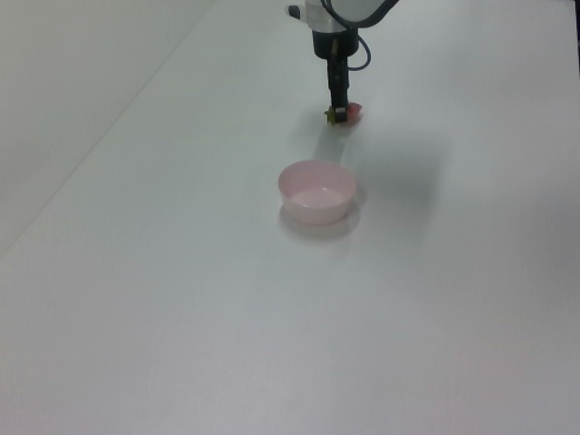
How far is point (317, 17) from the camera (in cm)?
114.6
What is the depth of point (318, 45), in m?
1.189
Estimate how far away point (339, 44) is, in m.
1.169
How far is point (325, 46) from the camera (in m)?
1.178
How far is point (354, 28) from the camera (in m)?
1.171
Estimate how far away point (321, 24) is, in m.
1.148
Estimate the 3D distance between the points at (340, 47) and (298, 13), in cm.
9.3
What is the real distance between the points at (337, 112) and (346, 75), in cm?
6.6
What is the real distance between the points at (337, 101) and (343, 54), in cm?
7.8
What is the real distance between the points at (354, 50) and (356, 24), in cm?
15.9
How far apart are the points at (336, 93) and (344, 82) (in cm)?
2.5
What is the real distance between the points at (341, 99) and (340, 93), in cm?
2.6
